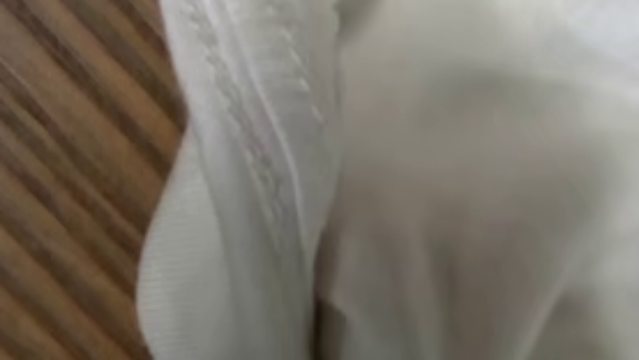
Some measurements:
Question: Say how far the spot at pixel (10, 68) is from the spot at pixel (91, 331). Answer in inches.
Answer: 1.7 inches

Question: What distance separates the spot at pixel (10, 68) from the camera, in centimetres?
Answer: 11.0 centimetres

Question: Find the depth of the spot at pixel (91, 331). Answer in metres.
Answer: 0.124 metres

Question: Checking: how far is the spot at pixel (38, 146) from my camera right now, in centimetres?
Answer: 11.4 centimetres

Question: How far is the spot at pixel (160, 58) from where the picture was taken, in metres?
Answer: 0.112 metres

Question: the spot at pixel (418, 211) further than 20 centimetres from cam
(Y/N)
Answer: N

